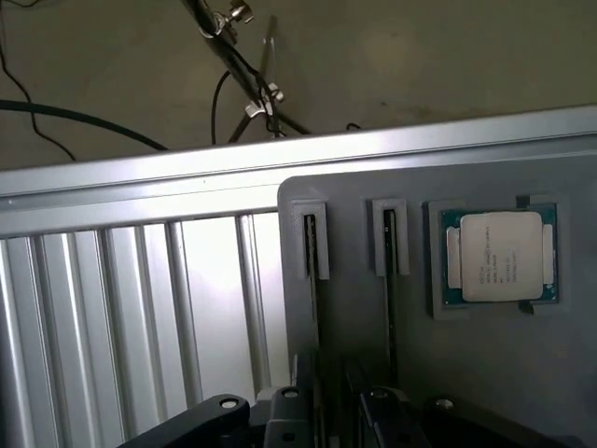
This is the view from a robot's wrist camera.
Q1. Tell me how far into the scene the processor chip sits, measured from the camera. In cm, please. Tell me briefly.
A1. Approximately 17.1 centimeters.

Q2. Can you estimate how wide the processor chip actually is? In cm, please. Tell me briefly.
A2. About 3.8 centimeters across.

